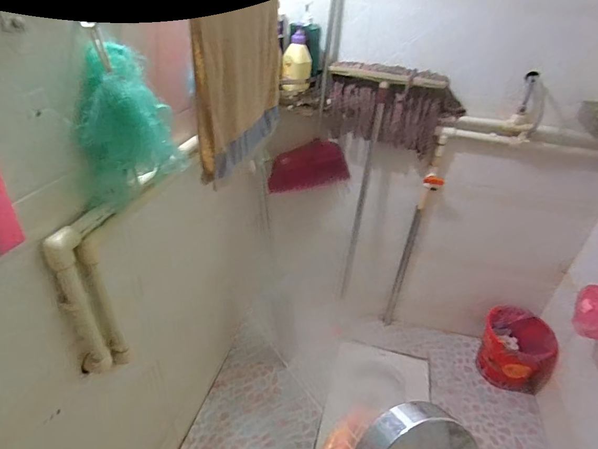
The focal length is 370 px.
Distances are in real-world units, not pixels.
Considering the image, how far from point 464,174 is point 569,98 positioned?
0.392m

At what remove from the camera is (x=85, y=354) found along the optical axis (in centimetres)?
66.4

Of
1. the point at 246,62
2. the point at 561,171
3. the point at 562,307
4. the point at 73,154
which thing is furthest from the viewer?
the point at 562,307

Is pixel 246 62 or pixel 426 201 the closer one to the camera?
pixel 246 62

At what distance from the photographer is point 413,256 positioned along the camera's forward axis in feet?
5.201

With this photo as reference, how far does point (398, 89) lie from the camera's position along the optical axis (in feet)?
3.909

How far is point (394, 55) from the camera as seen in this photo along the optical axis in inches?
48.19

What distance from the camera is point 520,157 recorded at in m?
1.267

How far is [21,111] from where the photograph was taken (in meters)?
0.472

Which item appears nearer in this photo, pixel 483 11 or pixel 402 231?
pixel 483 11

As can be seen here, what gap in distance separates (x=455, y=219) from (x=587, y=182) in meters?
0.430

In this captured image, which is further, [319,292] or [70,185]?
[319,292]

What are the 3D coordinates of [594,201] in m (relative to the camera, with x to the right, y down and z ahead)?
(0.999, -0.077, 1.252)

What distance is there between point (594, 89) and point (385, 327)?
119.3cm

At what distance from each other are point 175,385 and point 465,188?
118.5cm

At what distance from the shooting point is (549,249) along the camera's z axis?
1383 mm

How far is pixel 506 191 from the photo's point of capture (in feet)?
4.414

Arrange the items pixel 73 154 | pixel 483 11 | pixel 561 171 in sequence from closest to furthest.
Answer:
pixel 73 154, pixel 483 11, pixel 561 171

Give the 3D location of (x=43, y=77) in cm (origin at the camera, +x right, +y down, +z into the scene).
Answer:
(-34.1, -19.7, 49.4)

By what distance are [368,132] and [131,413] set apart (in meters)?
1.090

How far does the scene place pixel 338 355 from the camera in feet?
5.060

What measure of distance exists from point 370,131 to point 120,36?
2.772 ft

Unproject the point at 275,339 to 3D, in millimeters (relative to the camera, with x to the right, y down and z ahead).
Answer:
(-94, 451, 1456)
